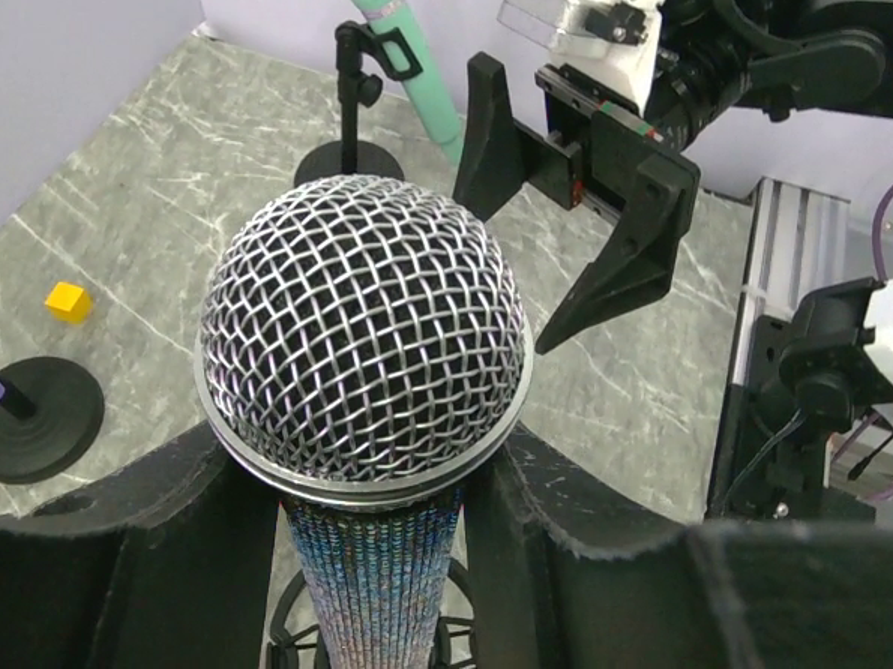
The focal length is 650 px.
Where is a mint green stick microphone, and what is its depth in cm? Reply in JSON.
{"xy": [380, 9], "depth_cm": 49.8}
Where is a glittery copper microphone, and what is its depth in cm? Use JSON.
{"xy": [366, 354], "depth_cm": 8.9}
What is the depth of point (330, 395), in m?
0.089
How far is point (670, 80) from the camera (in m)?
0.335
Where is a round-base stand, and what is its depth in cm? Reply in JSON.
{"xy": [18, 450], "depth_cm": 51.0}
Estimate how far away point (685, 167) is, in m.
0.285
